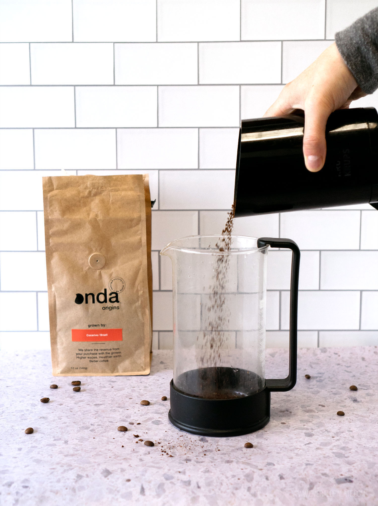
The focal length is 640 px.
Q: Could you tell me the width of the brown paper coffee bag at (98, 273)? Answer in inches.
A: 5.0 inches
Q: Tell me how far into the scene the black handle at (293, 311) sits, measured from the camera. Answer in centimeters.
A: 65.9 centimeters
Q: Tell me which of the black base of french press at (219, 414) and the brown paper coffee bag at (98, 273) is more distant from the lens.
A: The brown paper coffee bag
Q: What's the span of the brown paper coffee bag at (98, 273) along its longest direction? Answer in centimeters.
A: 24.4 centimeters
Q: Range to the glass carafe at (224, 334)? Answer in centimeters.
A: 67.2 centimeters
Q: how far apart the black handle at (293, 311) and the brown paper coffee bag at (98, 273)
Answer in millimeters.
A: 255 millimeters
